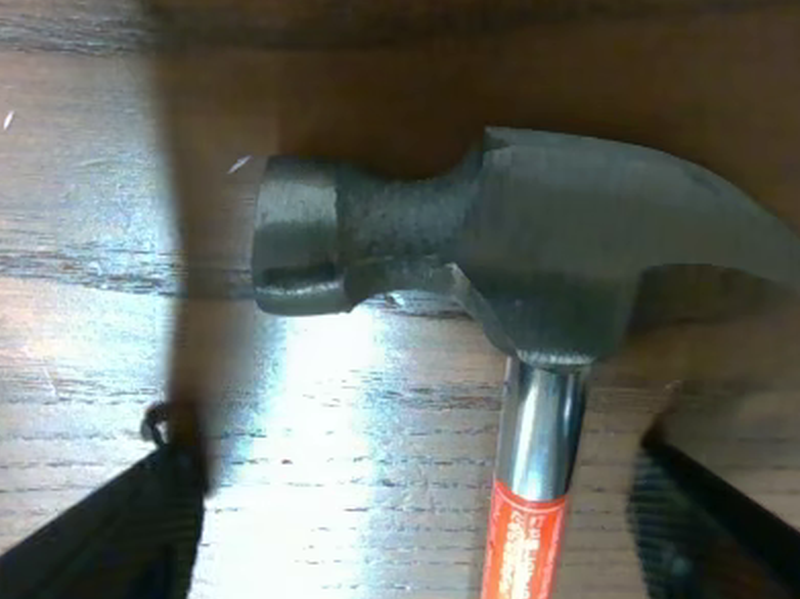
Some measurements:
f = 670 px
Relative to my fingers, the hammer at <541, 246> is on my right.
